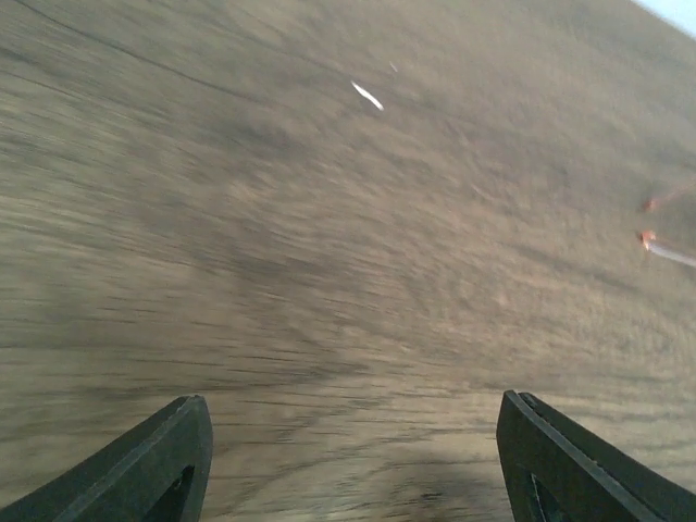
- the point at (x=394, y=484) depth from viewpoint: 0.14 m
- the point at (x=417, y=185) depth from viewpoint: 0.19 m
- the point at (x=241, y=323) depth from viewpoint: 0.14 m
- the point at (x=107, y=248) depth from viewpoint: 0.13 m
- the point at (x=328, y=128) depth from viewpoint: 0.18 m
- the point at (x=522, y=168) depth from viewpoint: 0.23 m
